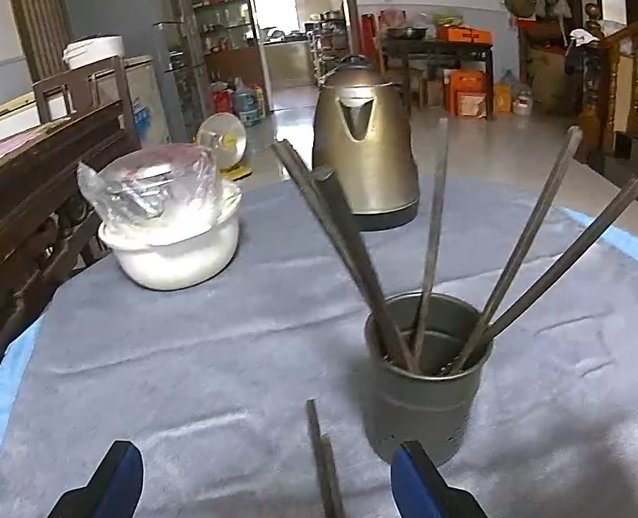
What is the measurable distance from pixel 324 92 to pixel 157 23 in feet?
8.05

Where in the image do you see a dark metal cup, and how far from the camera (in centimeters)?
(424,377), 22.5 centimeters

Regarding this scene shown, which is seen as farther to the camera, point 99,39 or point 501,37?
point 501,37

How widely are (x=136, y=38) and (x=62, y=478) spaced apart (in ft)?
9.30

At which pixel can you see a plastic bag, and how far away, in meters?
(169, 229), 0.445 meters

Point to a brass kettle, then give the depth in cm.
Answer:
(364, 148), 53.9 cm

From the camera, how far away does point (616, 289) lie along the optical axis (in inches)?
16.96

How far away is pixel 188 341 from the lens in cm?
41.5

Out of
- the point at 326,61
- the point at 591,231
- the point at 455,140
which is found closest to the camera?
the point at 591,231

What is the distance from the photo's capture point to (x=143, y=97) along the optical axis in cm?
211.7

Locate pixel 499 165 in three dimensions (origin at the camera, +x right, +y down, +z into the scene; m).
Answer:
(1.161, -0.631, 2.582)

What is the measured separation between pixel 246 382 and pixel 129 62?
7.093 feet

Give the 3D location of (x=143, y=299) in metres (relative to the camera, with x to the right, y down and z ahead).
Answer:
(-0.210, 0.045, 0.488)

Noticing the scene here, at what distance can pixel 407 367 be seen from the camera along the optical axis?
0.26 meters

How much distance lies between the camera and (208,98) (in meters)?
3.57

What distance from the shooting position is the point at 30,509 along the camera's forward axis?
241 millimetres

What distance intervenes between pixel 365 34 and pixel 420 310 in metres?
4.44

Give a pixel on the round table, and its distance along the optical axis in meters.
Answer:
[152,360], 0.394 meters

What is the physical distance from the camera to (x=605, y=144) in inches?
100.06

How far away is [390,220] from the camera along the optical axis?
0.58m

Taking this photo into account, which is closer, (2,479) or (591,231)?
(591,231)
